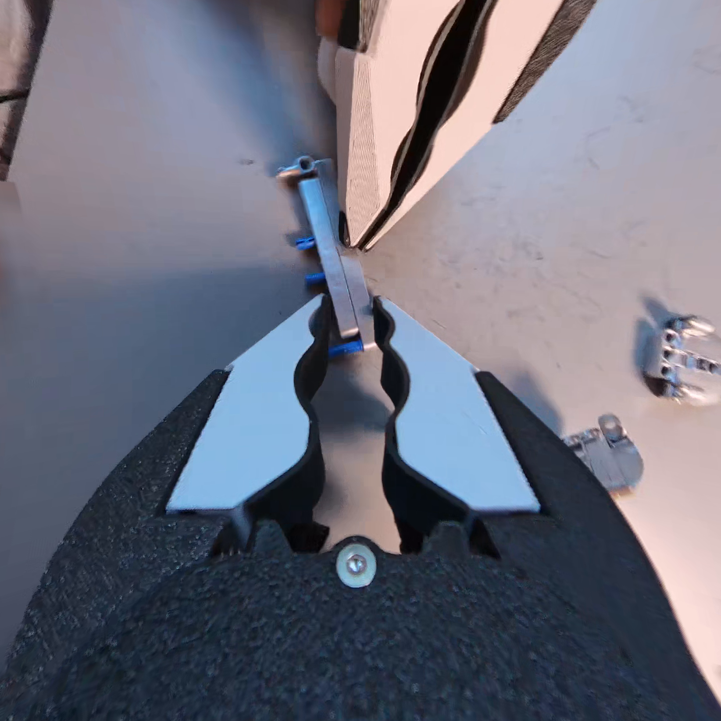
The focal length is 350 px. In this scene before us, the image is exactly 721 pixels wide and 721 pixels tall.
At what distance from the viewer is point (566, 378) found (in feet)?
0.550

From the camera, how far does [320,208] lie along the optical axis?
0.150 meters

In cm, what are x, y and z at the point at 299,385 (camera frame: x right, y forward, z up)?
(-1.6, 9.3, -0.6)

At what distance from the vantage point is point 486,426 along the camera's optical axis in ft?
0.267

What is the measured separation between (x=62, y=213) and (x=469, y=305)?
0.176 m

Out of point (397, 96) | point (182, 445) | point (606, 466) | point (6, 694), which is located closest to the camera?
point (6, 694)

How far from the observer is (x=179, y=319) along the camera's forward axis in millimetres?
144

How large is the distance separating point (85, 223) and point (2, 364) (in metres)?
0.063

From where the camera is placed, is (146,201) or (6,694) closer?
(6,694)

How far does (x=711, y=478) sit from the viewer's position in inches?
6.92

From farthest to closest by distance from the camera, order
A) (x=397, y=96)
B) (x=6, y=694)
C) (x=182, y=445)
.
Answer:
(x=397, y=96), (x=182, y=445), (x=6, y=694)

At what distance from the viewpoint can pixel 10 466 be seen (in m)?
0.134

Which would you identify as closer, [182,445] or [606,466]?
[182,445]

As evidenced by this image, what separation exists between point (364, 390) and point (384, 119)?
10.1 centimetres

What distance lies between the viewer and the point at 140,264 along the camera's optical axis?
143 mm

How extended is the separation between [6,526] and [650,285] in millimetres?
296

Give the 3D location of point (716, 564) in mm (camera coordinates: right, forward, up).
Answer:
(167, 174, -95)

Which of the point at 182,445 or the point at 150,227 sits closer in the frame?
the point at 182,445

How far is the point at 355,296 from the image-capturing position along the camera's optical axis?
149 millimetres

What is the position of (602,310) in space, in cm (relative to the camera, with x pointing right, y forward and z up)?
(11.8, 17.2, 2.5)

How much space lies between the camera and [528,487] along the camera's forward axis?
0.069 meters

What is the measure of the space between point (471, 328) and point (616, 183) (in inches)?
4.35

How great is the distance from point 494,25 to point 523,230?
0.284 feet
